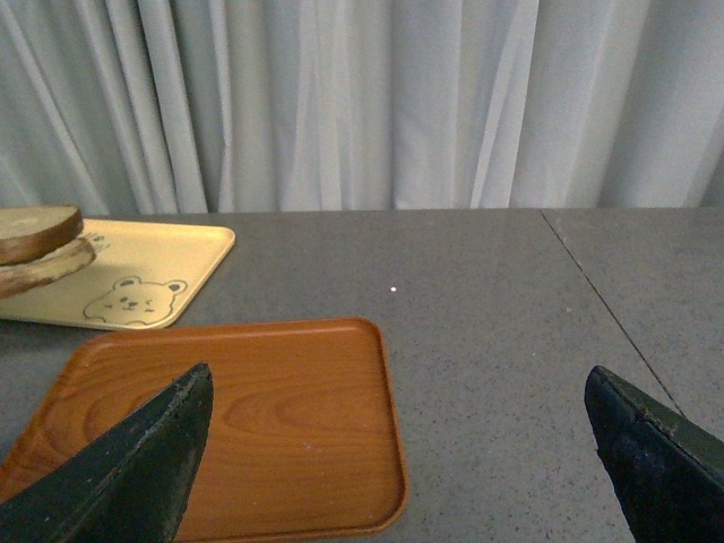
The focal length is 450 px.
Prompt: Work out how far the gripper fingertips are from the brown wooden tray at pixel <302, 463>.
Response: The distance from the fingertips to the brown wooden tray at pixel <302, 463> is 27.7 cm.

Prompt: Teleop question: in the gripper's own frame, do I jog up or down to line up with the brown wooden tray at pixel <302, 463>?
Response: In the gripper's own frame, the vertical direction toward the brown wooden tray at pixel <302, 463> is down.

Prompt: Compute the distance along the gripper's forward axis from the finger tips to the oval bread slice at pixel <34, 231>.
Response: The gripper's remaining advance to be level with the oval bread slice at pixel <34, 231> is 26.2 cm.

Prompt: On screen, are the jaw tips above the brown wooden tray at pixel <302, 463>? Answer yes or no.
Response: Yes.

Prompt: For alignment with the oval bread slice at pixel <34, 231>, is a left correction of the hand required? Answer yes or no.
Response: yes

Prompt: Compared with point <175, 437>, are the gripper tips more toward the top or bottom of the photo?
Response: The gripper tips are closer to the top edge than point <175, 437>.

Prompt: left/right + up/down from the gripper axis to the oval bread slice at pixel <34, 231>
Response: The in-plane displacement from the gripper axis to the oval bread slice at pixel <34, 231> amounts to 28.1 cm to the left and 8.3 cm down.

